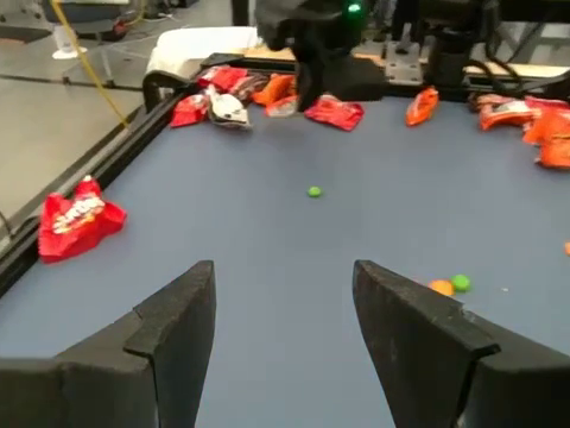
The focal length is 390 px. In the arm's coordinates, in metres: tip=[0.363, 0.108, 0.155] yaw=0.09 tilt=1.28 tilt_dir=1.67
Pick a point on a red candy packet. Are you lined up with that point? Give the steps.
Red candy packet: at (82, 220)
Going straight down, the gripper lands: below the image
Offset right in the image ≈ -0.165 m
Offset up in the image ≈ 0.195 m
Image right, in the arm's axes = (cos(yaw), sin(yaw)) = (cos(0.09), sin(0.09)) = (0.996, 0.090)
Image up, in the arm's axes = (-sin(yaw), cos(yaw)) = (-0.090, 0.996)
Move = offset right × image right + offset up × image up = -0.165 × (0.996, 0.090) + 0.195 × (-0.090, 0.996) = (-0.182, 0.179) m
New position = tip + move = (0.363, 0.108) + (-0.182, 0.179) = (0.181, 0.287) m
Distance to move = √((-0.182)² + 0.179²) = 0.255 m
Lined up (within 0.02 m)? 0.255 ≥ 0.02, so no
